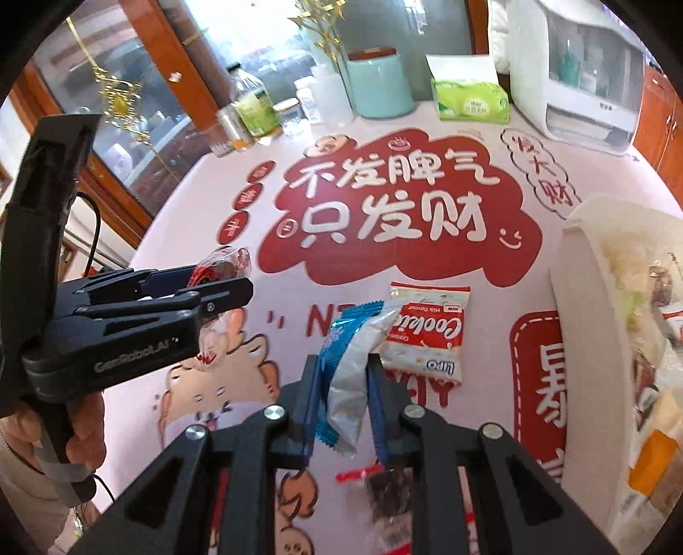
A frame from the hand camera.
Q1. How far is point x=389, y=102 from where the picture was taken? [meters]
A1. 0.361 m

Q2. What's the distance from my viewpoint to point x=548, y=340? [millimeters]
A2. 163 mm

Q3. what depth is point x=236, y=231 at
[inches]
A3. 13.3 in

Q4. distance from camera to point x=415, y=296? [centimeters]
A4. 20.4 cm

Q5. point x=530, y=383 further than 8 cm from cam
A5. yes

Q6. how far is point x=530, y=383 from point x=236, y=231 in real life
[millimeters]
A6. 379 mm

